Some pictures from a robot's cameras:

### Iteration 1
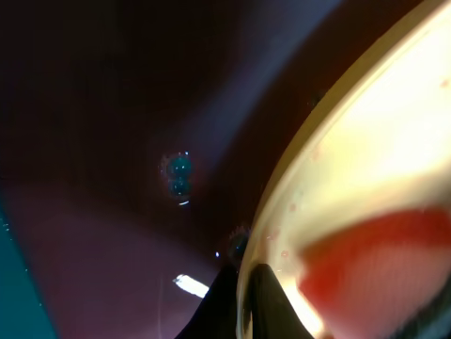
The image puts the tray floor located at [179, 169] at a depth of 0.077 m.
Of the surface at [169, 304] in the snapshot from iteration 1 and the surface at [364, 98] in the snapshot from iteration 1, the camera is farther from the surface at [169, 304] in the snapshot from iteration 1.
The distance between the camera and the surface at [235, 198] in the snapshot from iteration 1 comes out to 0.084 m.

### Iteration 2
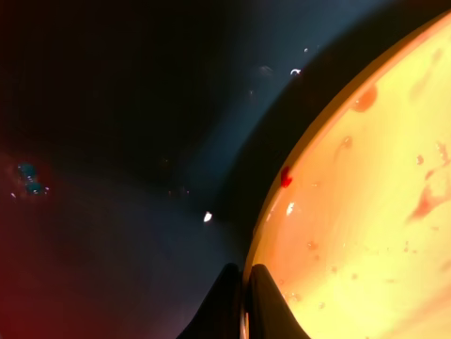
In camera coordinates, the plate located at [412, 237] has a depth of 0.107 m.
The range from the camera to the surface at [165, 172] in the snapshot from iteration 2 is 0.099 m.
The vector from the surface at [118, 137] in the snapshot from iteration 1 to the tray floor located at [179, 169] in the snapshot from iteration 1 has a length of 0.016 m.
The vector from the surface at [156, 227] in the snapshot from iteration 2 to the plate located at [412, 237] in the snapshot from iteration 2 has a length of 0.093 m.
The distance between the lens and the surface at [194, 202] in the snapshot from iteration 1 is 0.083 m.
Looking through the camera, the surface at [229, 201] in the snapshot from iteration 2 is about 0.103 m away.
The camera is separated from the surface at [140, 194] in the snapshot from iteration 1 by 0.080 m.
